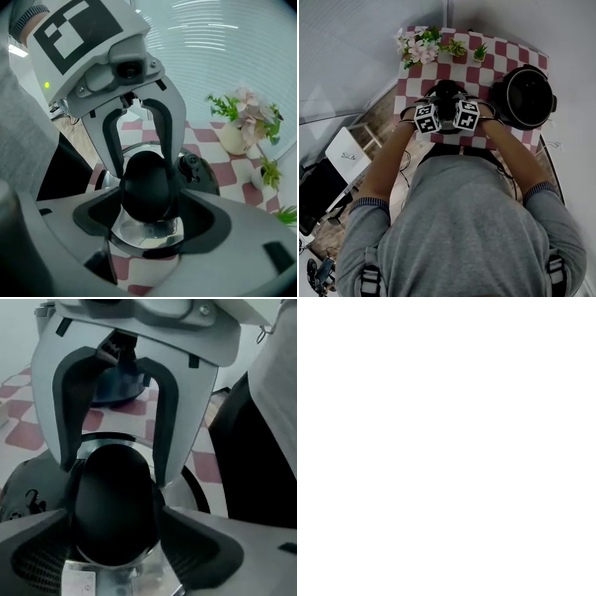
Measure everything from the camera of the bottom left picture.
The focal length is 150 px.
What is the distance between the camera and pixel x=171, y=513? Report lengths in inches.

4.3 inches

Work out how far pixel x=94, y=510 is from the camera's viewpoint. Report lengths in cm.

9.7 centimetres

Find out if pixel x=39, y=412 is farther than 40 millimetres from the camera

yes

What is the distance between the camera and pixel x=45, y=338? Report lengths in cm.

6.2 centimetres

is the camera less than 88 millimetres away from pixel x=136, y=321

yes

